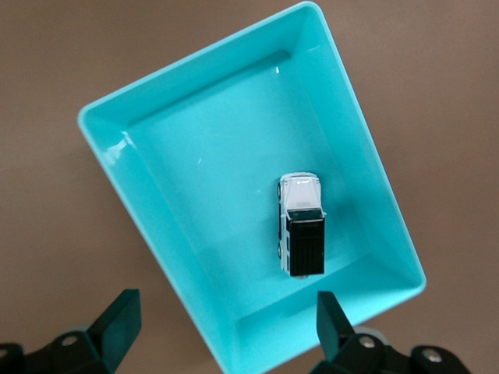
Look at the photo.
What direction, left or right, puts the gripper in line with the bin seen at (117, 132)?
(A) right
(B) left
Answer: (B)
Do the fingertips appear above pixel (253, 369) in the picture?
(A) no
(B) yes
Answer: (B)
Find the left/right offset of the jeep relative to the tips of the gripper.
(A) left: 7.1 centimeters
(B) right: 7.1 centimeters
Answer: (B)
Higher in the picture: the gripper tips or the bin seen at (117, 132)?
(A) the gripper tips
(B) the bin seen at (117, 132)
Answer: (B)
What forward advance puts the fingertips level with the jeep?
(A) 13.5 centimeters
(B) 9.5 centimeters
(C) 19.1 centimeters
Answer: (C)
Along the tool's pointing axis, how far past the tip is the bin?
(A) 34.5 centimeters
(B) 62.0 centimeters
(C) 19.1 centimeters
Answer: (C)
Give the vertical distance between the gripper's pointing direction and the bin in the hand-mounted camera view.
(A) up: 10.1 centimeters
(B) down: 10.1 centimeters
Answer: (A)
